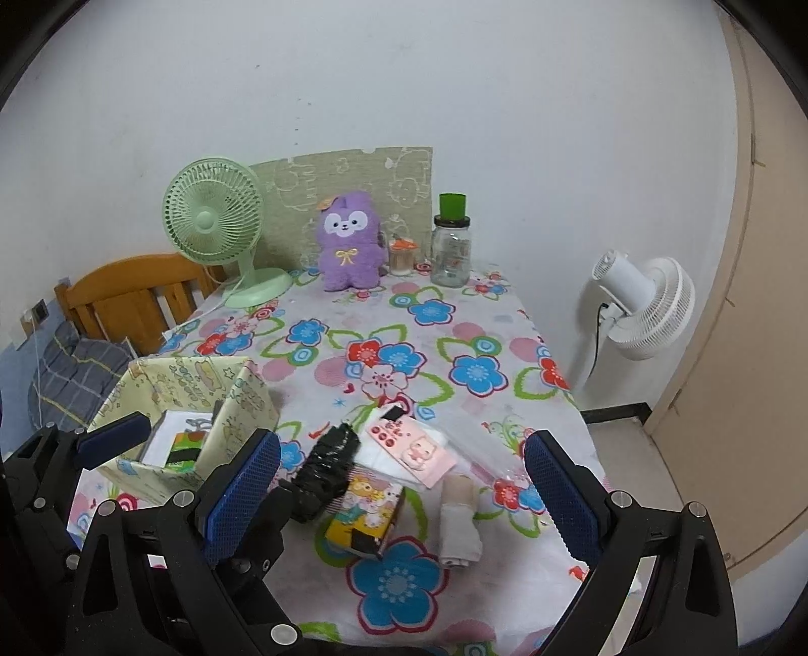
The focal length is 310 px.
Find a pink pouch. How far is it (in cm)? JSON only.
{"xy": [397, 431], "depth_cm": 30.5}
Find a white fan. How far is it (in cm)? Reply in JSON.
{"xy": [649, 313], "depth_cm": 55.7}
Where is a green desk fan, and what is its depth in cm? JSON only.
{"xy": [211, 203], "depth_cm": 43.4}
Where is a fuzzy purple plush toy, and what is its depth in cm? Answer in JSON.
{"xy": [352, 256], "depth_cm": 60.3}
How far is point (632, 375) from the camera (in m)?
1.00
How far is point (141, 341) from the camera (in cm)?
83.3
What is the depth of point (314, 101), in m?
0.51
